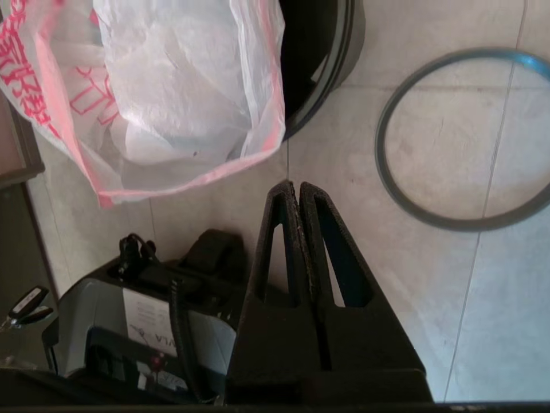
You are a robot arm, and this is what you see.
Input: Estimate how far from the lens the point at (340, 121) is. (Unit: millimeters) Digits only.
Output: 563
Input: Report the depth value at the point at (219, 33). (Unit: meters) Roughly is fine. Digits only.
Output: 0.29
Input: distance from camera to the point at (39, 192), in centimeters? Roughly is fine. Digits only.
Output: 87
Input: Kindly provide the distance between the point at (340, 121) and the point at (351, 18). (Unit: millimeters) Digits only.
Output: 279
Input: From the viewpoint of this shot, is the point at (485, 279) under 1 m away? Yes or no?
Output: yes
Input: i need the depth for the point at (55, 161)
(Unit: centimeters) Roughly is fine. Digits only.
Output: 81
